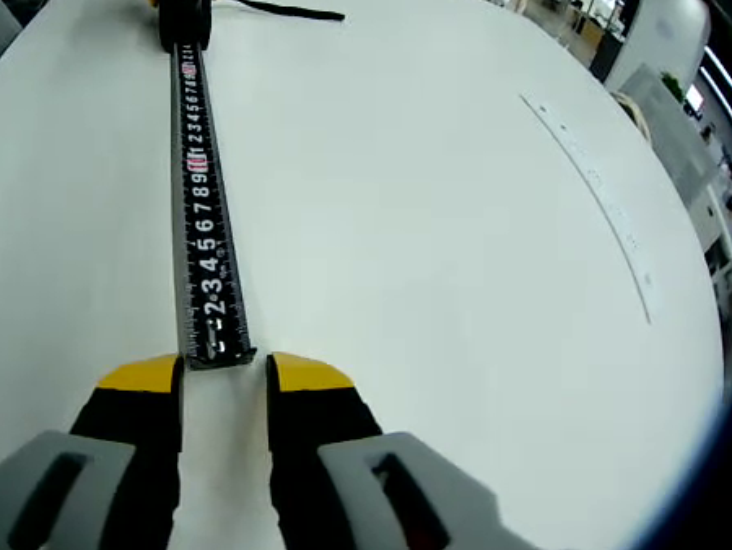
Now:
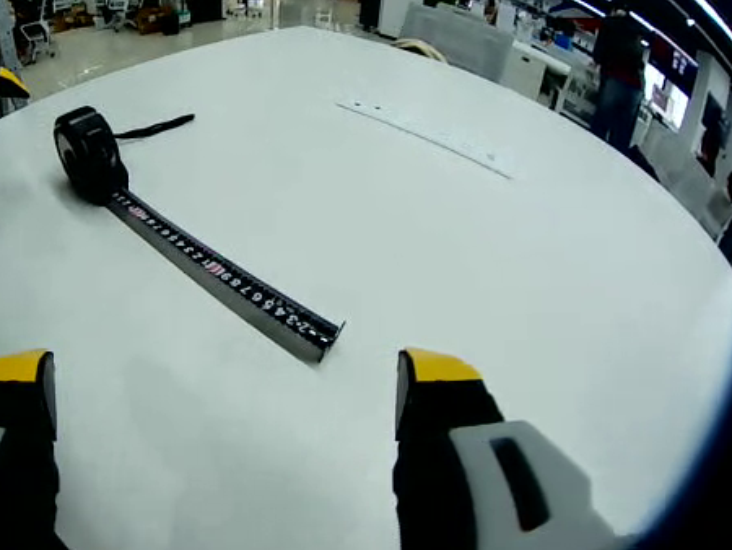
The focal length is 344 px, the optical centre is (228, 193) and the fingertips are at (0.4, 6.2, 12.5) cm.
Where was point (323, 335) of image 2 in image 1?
[225, 344]
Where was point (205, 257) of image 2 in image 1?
[202, 145]
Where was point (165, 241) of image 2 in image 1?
[181, 107]
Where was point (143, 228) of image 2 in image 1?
[177, 86]
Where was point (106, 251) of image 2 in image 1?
[135, 95]
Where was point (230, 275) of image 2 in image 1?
[204, 179]
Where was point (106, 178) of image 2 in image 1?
[184, 23]
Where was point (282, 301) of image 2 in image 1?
[224, 253]
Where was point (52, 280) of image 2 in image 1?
[65, 100]
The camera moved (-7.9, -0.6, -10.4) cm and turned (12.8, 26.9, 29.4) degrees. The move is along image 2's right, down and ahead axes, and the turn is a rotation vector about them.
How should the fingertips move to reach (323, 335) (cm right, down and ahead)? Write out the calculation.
Match in image 1: (225, 344)
Lens distortion: noticeable, but triangulation still works here
Without the rotation = (225, 344) rotated by (-12.8, -26.9, -29.4) degrees = (164, 482)
Parallax in x = 164 - 323 = -159 px
Pixels from centre = 164 - 228 = -64 px
Depth = (focal length · move right - pixels from centre · move ahead) / parallax = (344 · (-7.9) - (-64) · (-10.4)) / (-159) = (-2717.6 - 665.6) / (-159) = -3383.2 / (-159) = 21.3 cm
Right of the camera ≈ 6.4 cm
Down from the camera ≈ 9.6 cm
From the fingertips = (right, down, depth) - fingertips = (6.4, 9.6, 21.3) - (0.4, 6.2, 12.5) = (6.0, 3.4, 8.8) cm
If I closed now, would that point be between the fingertips? no
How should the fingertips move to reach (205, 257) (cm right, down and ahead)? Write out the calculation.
Match in image 1: (202, 145)
Lens distortion: small
Without the rotation = (202, 145) rotated by (-12.8, -26.9, -29.4) degrees = (23, 287)
Parallax in x = 23 - 205 = -182 px
Pixels from centre = 23 - 228 = -205 px
Depth = (focal length · move right - pixels from centre · move ahead) / parallax = (344 · (-7.9) - (-205) · (-10.4)) / (-182) = (-2717.6 - 2132) / (-182) = -4849.6 / (-182) = 26.6 cm
Right of the camera = (x - centre x) · depth / focal length = (205 - 228) · 26.6 / 344 = -1.8 cm
Down from the camera = (y - centre y) · depth / focal length = (257 - 193) · 26.6 / 344 = 4.9 cm
From the fingertips = (right, down, depth) - fingertips = (-1.8, 4.9, 26.6) - (0.4, 6.2, 12.5) = (-2.2, -1.3, 14.1) cm
If I closed now, would that point be between the fingertips? no
